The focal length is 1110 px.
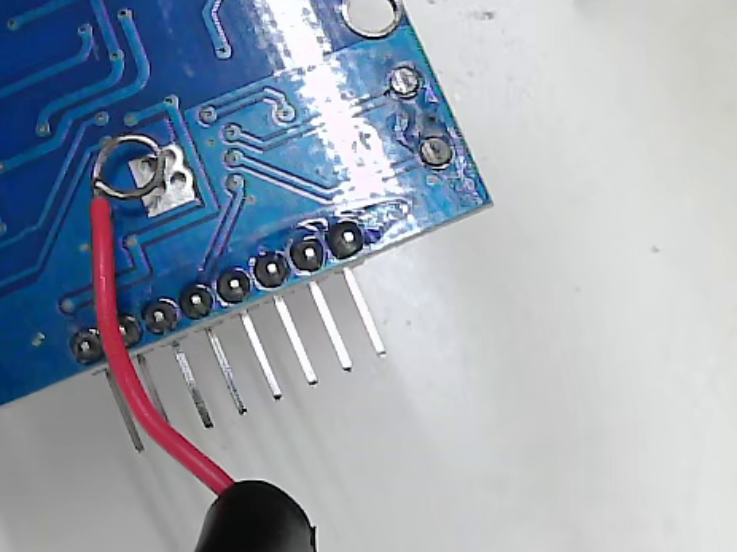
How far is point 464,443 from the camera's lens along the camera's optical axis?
0.736 ft

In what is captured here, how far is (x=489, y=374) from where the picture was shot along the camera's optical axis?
22.7 centimetres

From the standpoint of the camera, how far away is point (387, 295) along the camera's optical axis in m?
0.226

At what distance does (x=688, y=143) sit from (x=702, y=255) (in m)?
0.026

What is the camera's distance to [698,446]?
23.2 centimetres

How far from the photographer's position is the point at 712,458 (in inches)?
9.14

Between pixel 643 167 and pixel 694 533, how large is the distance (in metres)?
0.083

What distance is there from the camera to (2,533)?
0.682 feet

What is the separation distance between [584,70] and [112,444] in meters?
0.130

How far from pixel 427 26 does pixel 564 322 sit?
0.231 feet

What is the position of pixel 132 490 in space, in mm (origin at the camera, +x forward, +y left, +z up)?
(213, 47, -43)

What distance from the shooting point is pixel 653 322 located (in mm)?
234

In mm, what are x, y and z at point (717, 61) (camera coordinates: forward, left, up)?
(244, -82, 51)

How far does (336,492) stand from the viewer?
0.219m

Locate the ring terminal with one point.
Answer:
(131, 167)
